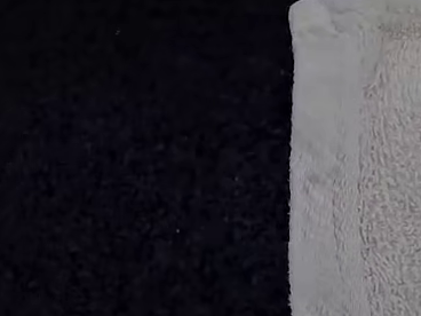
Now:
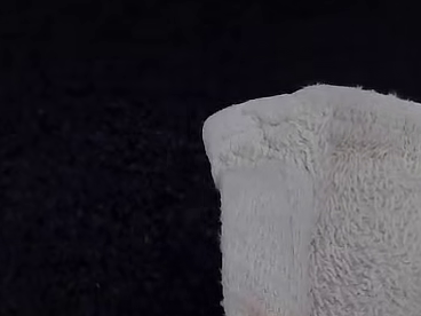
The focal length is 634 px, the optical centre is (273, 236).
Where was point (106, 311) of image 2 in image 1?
[186, 262]
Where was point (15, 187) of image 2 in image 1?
[84, 114]
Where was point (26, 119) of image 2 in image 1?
[100, 39]
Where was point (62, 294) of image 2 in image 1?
[134, 239]
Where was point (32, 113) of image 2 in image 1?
[107, 33]
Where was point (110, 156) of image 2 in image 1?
[198, 82]
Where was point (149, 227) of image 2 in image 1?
[241, 165]
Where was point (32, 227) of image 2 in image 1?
[102, 160]
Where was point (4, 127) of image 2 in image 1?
[73, 47]
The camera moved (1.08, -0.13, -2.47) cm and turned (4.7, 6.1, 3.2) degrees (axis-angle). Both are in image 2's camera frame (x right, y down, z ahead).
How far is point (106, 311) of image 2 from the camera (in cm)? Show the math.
Match in image 1: (186, 262)
Lens distortion: too large to triangulate
Depth ~ 17.2 cm
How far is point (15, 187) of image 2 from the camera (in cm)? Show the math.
Match in image 1: (84, 114)
Lens distortion: too large to triangulate
Depth ~ 18.1 cm
